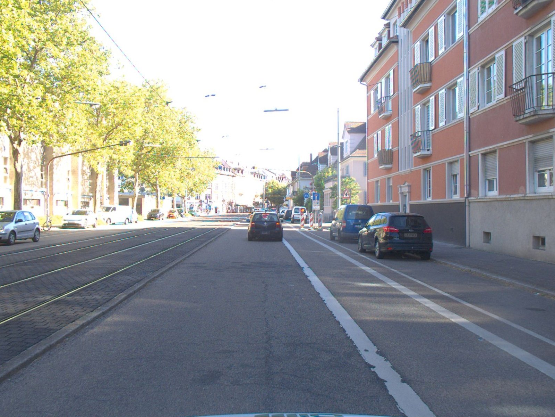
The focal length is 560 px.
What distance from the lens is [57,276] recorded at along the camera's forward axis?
11600 mm

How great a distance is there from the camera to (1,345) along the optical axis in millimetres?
5812

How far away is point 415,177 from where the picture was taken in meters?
29.8

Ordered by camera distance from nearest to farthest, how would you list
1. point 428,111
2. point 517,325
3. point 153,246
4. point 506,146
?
point 517,325
point 506,146
point 153,246
point 428,111

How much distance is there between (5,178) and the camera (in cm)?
4551

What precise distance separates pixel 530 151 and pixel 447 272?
5244 mm

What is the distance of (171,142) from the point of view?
66011 mm

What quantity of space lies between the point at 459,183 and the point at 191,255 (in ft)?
40.3

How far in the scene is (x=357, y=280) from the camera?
12.6 meters

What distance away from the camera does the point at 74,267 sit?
13.4 m

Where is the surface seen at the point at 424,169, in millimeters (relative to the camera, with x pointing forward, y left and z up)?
(28501, -7427, 1894)

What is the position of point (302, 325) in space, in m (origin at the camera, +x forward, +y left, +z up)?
(7.49, -0.34, -1.48)

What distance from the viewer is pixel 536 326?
25.8 ft

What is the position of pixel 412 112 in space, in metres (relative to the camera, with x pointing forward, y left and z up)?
(30.46, -7.34, 4.98)

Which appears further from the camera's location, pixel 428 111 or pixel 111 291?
pixel 428 111

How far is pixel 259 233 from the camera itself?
1040 inches

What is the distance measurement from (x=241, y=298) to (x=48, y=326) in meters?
3.55

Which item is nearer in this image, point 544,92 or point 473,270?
point 473,270

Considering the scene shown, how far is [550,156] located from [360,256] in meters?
6.59

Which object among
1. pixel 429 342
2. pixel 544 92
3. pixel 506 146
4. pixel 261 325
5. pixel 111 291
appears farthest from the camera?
pixel 506 146

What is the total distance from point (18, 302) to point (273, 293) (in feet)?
14.2

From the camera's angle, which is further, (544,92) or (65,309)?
(544,92)

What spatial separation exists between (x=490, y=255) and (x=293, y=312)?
12.2 m
